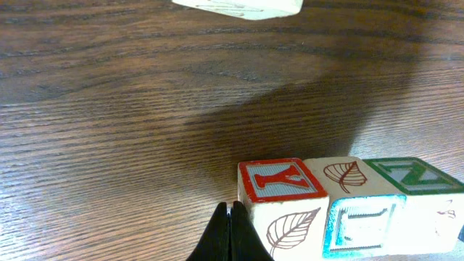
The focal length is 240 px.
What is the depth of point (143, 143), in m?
0.091
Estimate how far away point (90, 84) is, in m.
0.078
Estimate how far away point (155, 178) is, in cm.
9.8
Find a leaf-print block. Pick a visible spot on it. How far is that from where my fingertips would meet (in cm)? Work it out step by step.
Where the fingertips would meet: pixel (230, 214), depth ≈ 9.5 cm
Leaf-print block: pixel (283, 194), depth ≈ 8.6 cm
Ahead = object depth - fingertip depth = 8.6 - 9.5 = -0.9 cm
Right of the fingertips ≈ 1.9 cm
Down from the fingertips ≈ -1.1 cm
Distance = √(ahead² + right² + down²) = √((-0.9)² + 1.9² + (-1.1)²) = 2.4 cm
